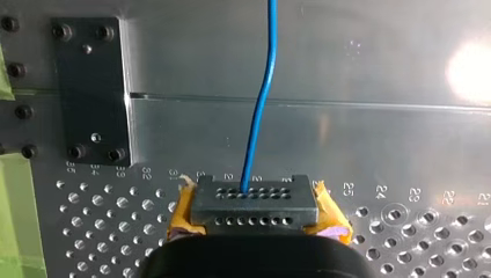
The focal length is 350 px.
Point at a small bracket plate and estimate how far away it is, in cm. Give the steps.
Position in the image: (86, 37)
Edges: (85, 18), (101, 163)
Apparent span = sqrt((101 - 85)^2 + (163 - 18)^2) = 146 px
Physical span ≈ 9.7 cm
Distance from the camera = focal length * physical span / apparent span = 350 * 9.7 / 146 = 23.3 cm
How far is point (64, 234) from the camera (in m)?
0.278
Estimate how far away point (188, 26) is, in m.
0.216
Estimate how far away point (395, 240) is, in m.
0.230
